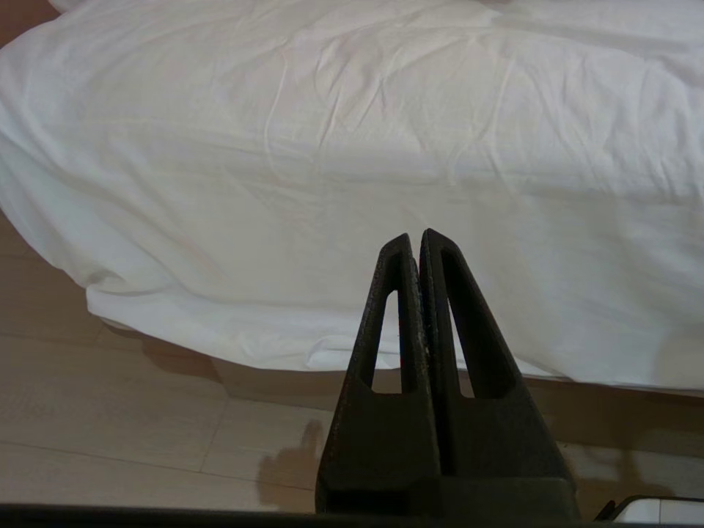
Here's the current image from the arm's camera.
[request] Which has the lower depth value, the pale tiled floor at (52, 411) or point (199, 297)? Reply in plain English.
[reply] Point (199, 297).
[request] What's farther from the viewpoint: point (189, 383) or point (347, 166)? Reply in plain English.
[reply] The farther one is point (189, 383).
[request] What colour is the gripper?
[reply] black
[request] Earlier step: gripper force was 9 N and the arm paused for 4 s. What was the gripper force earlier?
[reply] 9 N
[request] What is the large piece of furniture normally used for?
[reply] sleeping on
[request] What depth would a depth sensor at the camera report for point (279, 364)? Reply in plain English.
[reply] That's 51.7 cm.
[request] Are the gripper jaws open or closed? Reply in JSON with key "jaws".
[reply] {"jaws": "closed"}
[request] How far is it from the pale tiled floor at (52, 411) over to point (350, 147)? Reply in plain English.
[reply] Roughly 76.9 cm.
